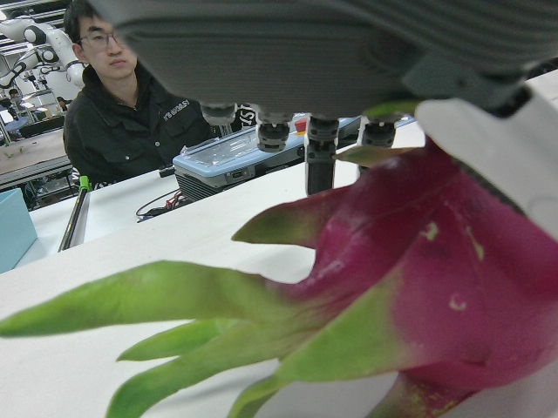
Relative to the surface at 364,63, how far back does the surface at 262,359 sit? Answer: 7.5 centimetres
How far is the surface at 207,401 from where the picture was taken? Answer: 19.9 centimetres
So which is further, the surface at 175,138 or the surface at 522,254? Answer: the surface at 175,138
